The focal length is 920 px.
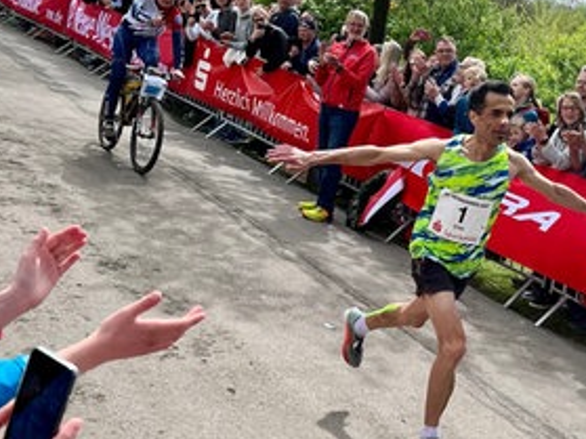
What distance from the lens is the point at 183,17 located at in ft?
49.7

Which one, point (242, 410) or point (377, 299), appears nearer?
point (242, 410)

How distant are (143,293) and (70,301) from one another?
0.57 m

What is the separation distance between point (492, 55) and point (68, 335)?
2959 cm

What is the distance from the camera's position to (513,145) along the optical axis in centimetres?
855

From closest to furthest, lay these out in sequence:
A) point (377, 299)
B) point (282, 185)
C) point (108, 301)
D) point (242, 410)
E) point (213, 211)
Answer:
1. point (242, 410)
2. point (108, 301)
3. point (377, 299)
4. point (213, 211)
5. point (282, 185)

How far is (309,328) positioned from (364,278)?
64.5 inches

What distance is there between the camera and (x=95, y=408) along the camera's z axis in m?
4.79

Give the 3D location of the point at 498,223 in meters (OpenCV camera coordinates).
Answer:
(2.00, 0.04, 8.78)

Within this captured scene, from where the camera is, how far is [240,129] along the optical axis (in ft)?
43.7

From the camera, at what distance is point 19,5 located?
22742 mm

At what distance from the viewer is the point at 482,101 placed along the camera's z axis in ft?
16.7

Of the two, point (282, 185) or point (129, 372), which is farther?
point (282, 185)

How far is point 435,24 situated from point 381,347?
88.9ft

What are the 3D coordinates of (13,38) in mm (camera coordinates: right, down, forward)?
(-5730, -3788, 20181)

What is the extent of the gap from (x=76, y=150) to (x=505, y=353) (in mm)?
5793

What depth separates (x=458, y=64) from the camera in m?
10.3

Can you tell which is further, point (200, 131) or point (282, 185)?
point (200, 131)

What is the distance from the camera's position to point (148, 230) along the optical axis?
813cm

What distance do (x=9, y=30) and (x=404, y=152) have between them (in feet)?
60.5

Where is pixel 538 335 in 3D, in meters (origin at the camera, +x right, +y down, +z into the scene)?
(2.06, 0.98, 7.55)

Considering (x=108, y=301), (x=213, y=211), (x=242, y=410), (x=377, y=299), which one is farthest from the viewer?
(x=213, y=211)

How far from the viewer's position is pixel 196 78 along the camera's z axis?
14.6 metres
